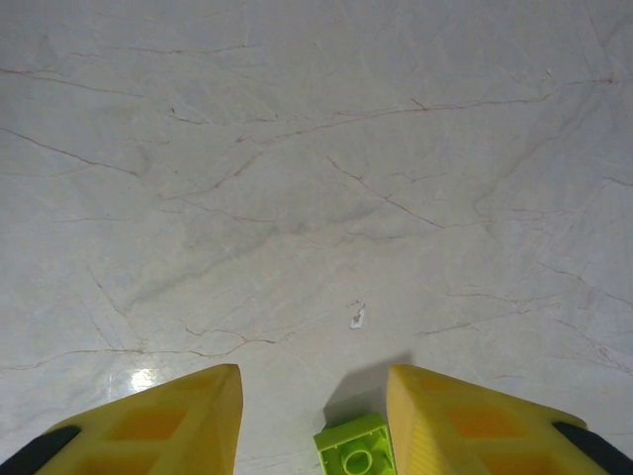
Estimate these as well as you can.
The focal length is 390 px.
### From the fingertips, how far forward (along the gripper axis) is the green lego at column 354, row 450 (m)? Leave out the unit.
0.041

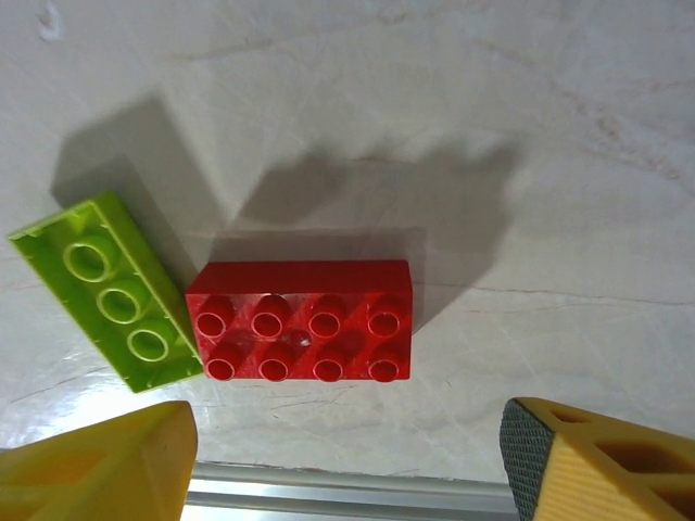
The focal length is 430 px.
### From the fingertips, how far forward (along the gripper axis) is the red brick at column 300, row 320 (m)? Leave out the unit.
0.034

